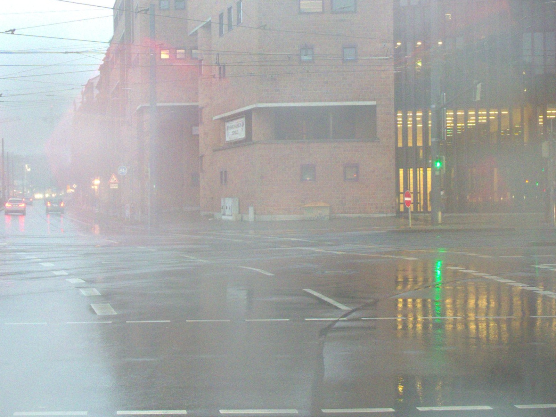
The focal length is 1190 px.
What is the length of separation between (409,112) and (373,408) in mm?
59336

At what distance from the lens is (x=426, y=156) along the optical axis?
66644 mm

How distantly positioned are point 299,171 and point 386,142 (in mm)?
5116

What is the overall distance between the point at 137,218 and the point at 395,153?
20.8m

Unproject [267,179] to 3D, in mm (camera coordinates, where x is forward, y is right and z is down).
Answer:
(66806, -571, -1596)

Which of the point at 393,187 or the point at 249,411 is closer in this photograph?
the point at 249,411

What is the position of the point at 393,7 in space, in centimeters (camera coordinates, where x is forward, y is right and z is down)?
(6630, 644, -1111)

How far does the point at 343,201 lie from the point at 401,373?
56615mm

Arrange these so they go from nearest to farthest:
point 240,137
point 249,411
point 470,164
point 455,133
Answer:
1. point 249,411
2. point 455,133
3. point 470,164
4. point 240,137

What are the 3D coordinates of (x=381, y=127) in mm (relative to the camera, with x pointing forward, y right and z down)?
(68264, 5947, -4642)

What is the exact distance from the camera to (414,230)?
137 ft

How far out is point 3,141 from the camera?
57.2 metres

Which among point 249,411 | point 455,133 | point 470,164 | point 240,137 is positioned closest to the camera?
point 249,411

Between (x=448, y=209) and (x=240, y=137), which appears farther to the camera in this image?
(x=240, y=137)

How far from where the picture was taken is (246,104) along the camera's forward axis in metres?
70.9

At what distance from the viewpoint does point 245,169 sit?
7244 centimetres

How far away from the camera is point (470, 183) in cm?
6517

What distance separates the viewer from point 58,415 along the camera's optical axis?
7.99 m

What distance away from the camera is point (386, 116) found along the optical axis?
224 ft

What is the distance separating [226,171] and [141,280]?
935 cm

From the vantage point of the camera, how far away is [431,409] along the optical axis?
8.40 metres

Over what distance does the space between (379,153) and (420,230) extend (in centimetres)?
2490
